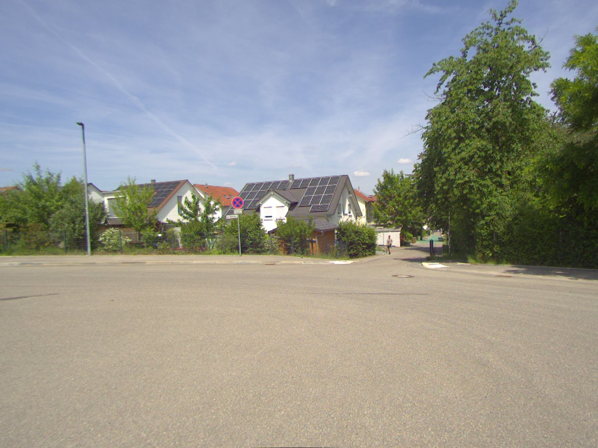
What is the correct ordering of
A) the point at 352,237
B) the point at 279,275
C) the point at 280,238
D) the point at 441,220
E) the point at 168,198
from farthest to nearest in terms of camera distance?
the point at 168,198 → the point at 441,220 → the point at 352,237 → the point at 280,238 → the point at 279,275

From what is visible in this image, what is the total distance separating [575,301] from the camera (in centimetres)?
814

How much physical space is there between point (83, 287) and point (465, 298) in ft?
30.0

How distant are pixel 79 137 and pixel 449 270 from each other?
57.0 ft

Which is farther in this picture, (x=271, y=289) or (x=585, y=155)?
(x=585, y=155)

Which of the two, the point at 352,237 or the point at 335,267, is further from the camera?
the point at 352,237

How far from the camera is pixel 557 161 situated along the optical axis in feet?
44.1

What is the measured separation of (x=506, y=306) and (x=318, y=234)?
50.0 feet

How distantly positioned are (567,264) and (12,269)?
20041 millimetres

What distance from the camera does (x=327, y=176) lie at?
129 feet

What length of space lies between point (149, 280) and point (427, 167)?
17.2 metres

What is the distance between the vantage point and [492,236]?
16.9 m

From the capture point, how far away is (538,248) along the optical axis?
14987mm

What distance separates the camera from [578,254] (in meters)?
14.0

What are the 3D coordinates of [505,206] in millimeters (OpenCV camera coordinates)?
(9634, -790, 17239)

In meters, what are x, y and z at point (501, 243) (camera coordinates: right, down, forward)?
(9.00, 0.83, 16.39)

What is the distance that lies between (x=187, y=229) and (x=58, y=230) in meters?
6.20

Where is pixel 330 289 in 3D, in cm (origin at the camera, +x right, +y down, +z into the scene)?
(81, 160, 943)

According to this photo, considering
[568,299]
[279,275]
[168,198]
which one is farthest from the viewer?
[168,198]

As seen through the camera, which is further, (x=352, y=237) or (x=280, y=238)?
(x=352, y=237)

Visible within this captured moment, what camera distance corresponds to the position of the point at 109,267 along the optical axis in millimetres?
13549

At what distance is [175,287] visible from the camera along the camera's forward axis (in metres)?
9.30

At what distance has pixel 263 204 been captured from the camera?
3708 cm
